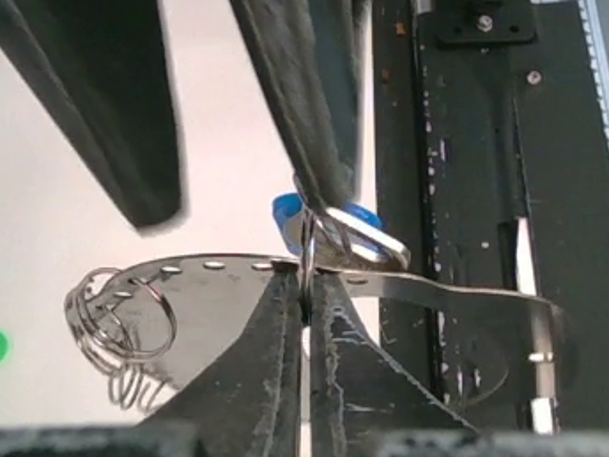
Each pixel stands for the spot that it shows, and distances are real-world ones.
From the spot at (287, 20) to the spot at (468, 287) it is 0.386 m.
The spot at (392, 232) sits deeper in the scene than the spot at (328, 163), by 0.379 m.
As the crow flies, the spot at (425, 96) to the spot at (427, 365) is 0.186 m.
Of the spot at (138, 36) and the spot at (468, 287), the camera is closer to the spot at (138, 36).
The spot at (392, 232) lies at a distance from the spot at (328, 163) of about 0.383 m.
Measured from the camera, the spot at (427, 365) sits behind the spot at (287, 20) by 0.357 m.
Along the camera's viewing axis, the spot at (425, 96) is 0.520 m out.
